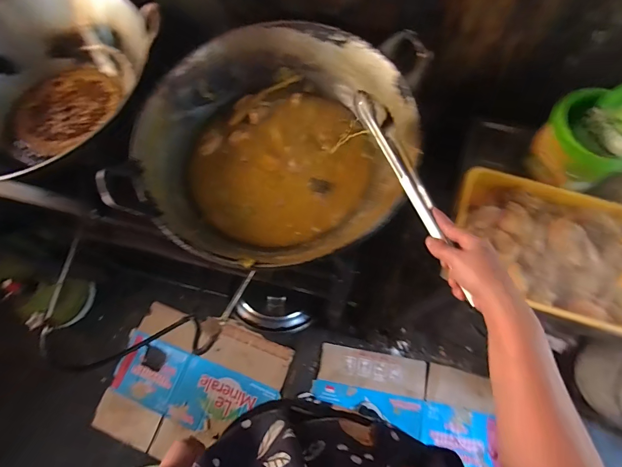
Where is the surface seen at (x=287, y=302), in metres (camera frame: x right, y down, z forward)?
(-0.089, 0.255, 1.242)

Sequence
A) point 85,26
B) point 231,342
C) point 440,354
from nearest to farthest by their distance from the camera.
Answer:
point 85,26, point 440,354, point 231,342

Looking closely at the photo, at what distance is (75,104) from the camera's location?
88.4 cm

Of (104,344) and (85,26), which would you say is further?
(104,344)

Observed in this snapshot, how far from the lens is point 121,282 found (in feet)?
4.692

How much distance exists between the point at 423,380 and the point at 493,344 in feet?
3.346

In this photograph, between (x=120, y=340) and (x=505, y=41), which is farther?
(x=120, y=340)

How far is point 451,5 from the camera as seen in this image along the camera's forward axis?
0.644m

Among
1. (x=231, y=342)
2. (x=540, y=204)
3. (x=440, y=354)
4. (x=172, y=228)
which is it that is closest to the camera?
(x=172, y=228)

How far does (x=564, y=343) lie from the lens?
77.5 centimetres

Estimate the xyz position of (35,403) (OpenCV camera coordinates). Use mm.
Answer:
(-1207, 745, 1472)

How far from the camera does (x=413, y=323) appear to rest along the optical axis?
123.8cm

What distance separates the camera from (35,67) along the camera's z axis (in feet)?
2.937

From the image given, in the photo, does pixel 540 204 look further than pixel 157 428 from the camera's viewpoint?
No

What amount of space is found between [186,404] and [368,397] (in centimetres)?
70.8

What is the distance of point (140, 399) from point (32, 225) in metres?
0.769

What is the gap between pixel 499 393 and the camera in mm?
356

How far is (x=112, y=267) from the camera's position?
1406 millimetres

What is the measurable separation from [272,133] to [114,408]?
126.8 cm

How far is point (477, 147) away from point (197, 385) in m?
1.296

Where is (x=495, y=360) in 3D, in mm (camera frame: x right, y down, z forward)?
(200, 137, 363)

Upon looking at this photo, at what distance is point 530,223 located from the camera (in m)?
0.617

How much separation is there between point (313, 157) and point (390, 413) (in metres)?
1.002
